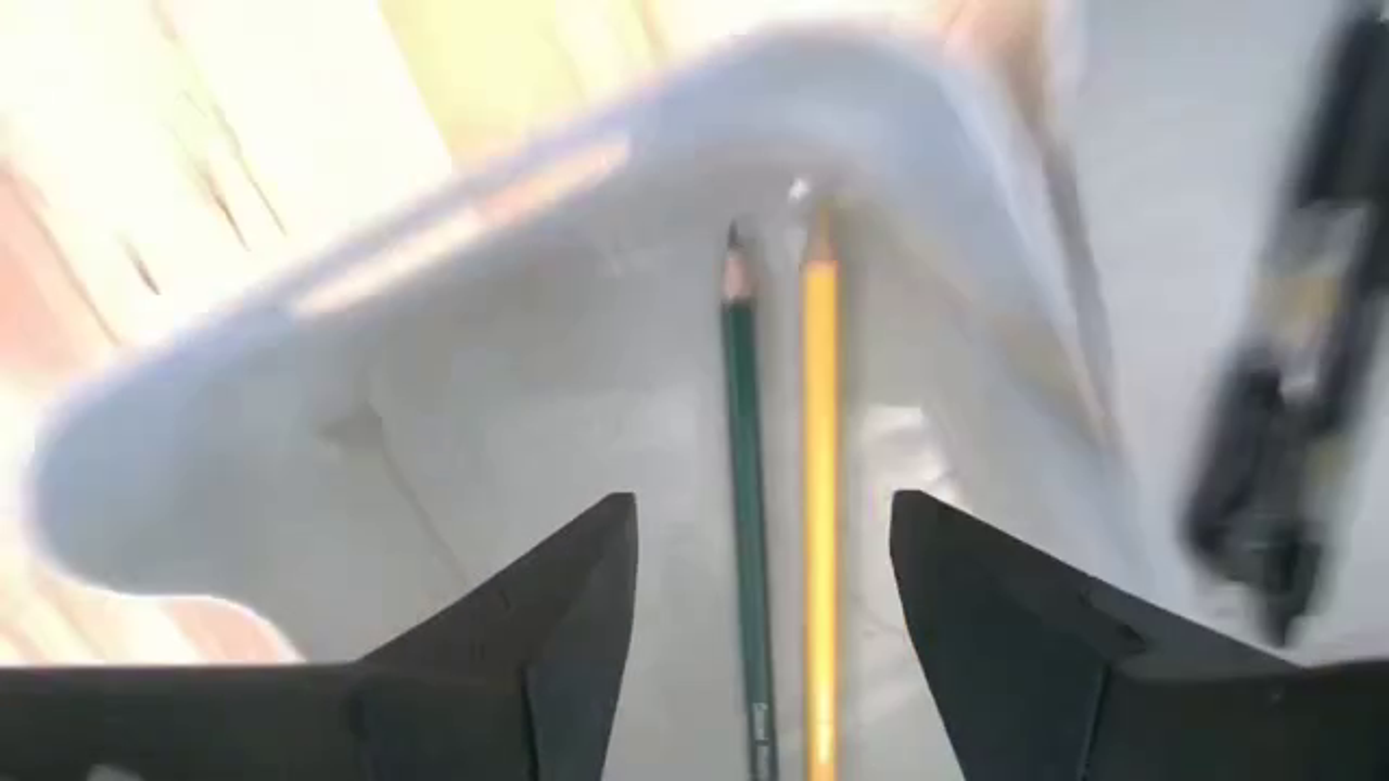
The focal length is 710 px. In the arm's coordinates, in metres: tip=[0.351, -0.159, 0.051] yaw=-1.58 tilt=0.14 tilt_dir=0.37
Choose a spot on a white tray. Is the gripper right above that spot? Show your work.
White tray: pixel (435, 283)
Where the gripper would land: (754, 414)
Gap right in the image ≈ -0.074 m
Gap up in the image ≈ 0.030 m
Image right, in the arm's axes = (cos(yaw), sin(yaw)) = (cos(-1.58), sin(-1.58)) = (-0.009, -1.000)
Image up, in the arm's axes = (-sin(yaw), cos(yaw)) = (1.000, -0.009)
Move = gap right · image right + gap up · image up = -0.074 · (-0.009, -1.000) + 0.030 · (1.000, -0.009) = (0.031, 0.074) m
Goal = tip + move = (0.351, -0.159) + (0.031, 0.074) = (0.382, -0.085) m
Distance to move = √(0.031² + 0.074²) = 0.080 m
Lined up (within 0.02 m)? 0.080 ≥ 0.02, so no
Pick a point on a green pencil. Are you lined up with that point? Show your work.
Green pencil: pixel (745, 541)
Where the gripper would land: (754, 414)
Gap right in the image ≈ -0.001 m
Gap up in the image ≈ -0.033 m
Image right, in the arm's axes = (cos(yaw), sin(yaw)) = (cos(-1.58), sin(-1.58)) = (-0.009, -1.000)
Image up, in the arm's axes = (-sin(yaw), cos(yaw)) = (1.000, -0.009)
Move = gap right · image right + gap up · image up = -0.001 · (-0.009, -1.000) + (-0.033) · (1.000, -0.009) = (-0.033, 0.001) m
Goal = tip + move = (0.351, -0.159) + (-0.033, 0.001) = (0.318, -0.158) m
Distance to move = √((-0.033)² + 0.001²) = 0.033 m
Lined up (within 0.02 m)? 0.033 ≥ 0.02, so no
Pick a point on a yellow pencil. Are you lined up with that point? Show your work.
Yellow pencil: pixel (821, 500)
Where the gripper would land: (754, 414)
Gap right in the image ≈ 0.017 m
Gap up in the image ≈ -0.021 m
Image right, in the arm's axes = (cos(yaw), sin(yaw)) = (cos(-1.58), sin(-1.58)) = (-0.009, -1.000)
Image up, in the arm's axes = (-sin(yaw), cos(yaw)) = (1.000, -0.009)
Move = gap right · image right + gap up · image up = 0.017 · (-0.009, -1.000) + (-0.021) · (1.000, -0.009) = (-0.021, -0.017) m
Goal = tip + move = (0.351, -0.159) + (-0.021, -0.017) = (0.330, -0.176) m
Distance to move = √((-0.021)² + (-0.017)²) = 0.027 m
Lined up (within 0.02 m)? 0.027 ≥ 0.02, so no
